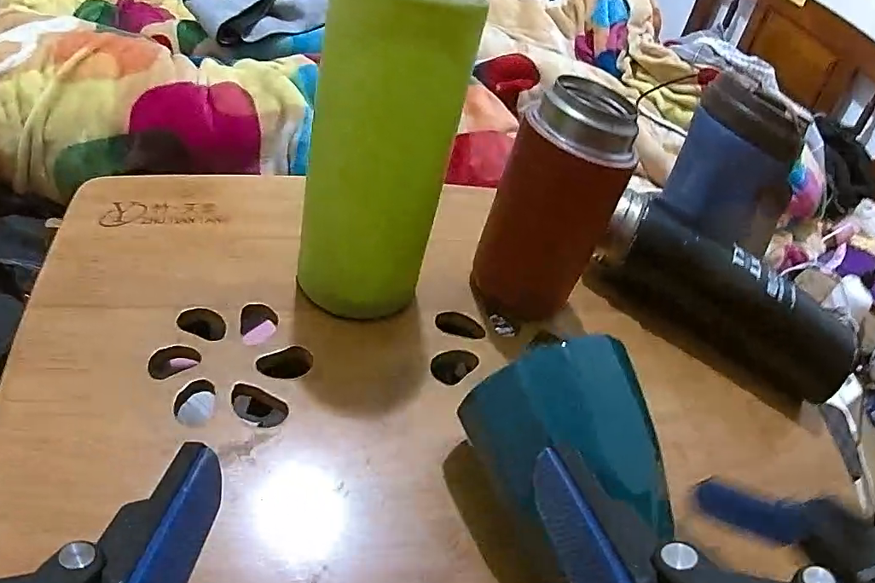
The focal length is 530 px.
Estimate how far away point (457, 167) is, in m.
0.548
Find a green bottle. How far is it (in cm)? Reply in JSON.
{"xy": [405, 12], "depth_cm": 15.8}
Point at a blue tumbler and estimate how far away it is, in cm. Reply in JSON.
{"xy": [727, 185], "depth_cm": 28.3}
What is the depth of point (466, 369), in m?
0.263
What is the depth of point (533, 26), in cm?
90.2
